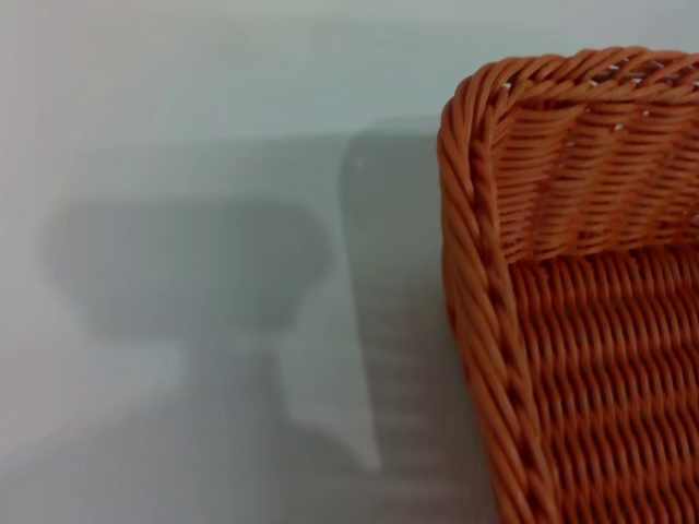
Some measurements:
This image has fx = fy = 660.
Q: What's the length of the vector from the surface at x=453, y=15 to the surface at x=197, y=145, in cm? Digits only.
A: 17.1
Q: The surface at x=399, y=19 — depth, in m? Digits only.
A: 0.375
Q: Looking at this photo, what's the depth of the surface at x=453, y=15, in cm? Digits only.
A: 38.3
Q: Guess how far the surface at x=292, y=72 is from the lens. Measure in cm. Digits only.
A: 34.8
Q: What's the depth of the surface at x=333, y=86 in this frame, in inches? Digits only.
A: 13.8
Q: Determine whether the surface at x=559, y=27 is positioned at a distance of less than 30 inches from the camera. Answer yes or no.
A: Yes
